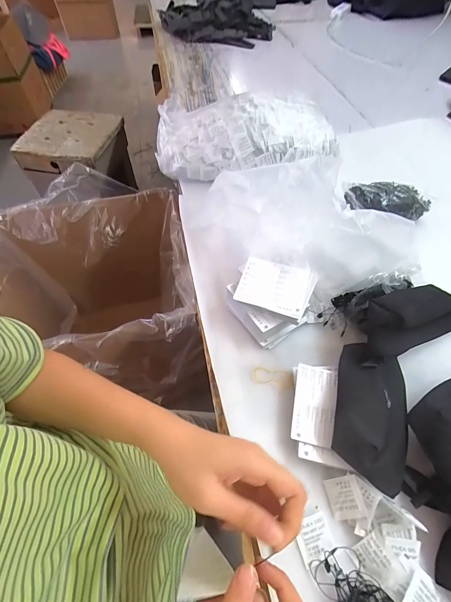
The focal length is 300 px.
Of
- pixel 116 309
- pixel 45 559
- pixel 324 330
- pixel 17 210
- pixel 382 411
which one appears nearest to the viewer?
pixel 45 559

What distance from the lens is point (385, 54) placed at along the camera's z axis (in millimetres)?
1256

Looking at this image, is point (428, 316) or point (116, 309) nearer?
point (428, 316)

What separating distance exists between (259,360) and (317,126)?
1.786ft

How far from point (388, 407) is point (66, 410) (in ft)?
1.198

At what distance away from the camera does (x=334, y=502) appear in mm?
343

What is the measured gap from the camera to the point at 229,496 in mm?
220

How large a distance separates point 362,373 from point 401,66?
1447 mm

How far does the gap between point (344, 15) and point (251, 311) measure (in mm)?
1994

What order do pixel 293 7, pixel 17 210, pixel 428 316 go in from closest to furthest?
pixel 428 316 → pixel 17 210 → pixel 293 7

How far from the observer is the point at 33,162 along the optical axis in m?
1.387

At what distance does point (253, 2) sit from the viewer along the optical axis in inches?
62.28

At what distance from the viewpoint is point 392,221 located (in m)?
0.456

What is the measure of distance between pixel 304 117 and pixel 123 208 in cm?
58.4

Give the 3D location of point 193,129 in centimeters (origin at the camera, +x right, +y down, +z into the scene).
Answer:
(-8.1, -42.8, 74.3)

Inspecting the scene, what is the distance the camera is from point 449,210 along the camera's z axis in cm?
73.9

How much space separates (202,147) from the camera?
0.682 m

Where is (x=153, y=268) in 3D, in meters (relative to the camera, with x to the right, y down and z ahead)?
(-0.297, -0.132, 1.228)

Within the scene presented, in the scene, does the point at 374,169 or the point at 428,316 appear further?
the point at 374,169

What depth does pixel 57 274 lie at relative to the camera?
3.842 ft

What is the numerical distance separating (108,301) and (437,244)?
4.053 feet

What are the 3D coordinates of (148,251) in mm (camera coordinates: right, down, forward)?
(-297, -190, 1146)

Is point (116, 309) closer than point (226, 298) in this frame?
No
